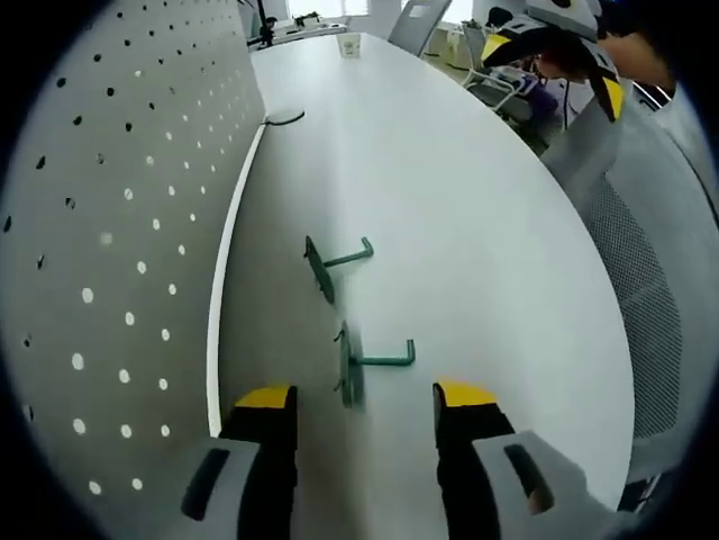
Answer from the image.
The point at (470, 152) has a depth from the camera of 8.5 inches.
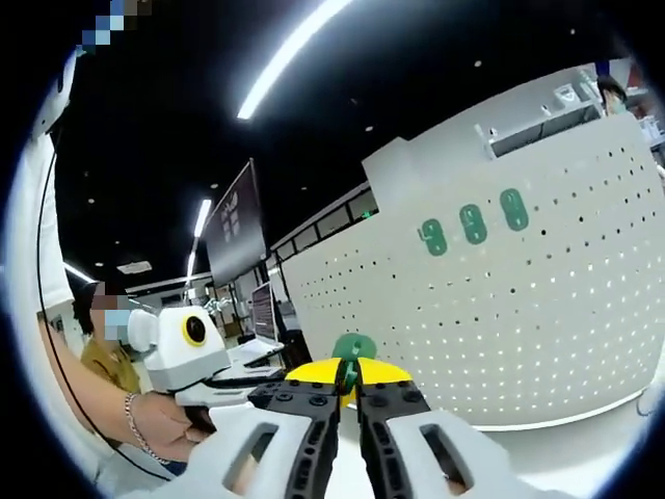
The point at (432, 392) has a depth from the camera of 10.8 inches.
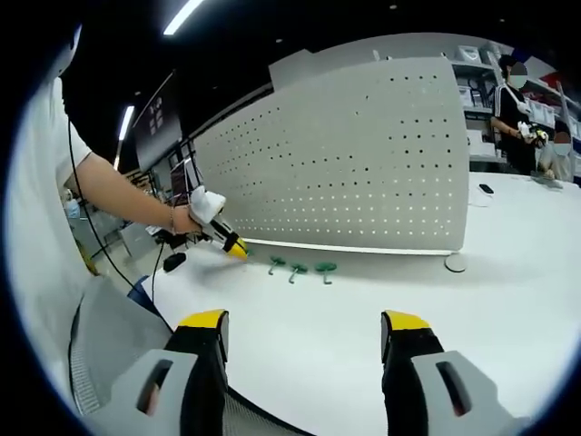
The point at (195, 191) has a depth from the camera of 14.6 inches.
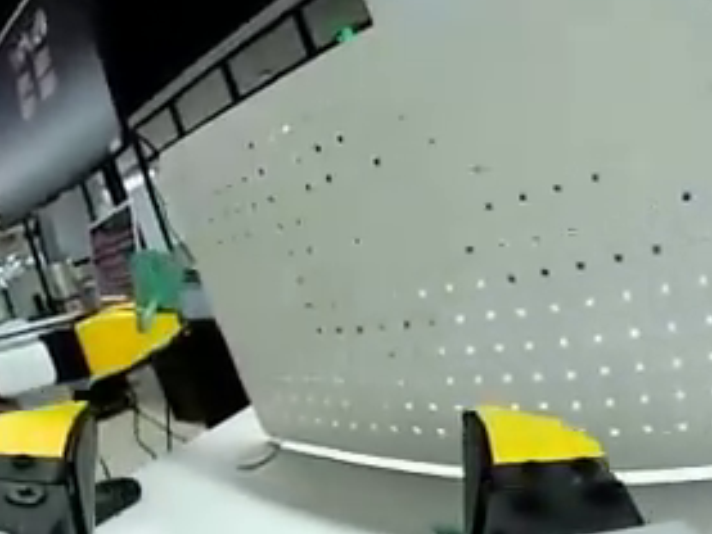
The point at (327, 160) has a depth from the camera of 16.7 inches.
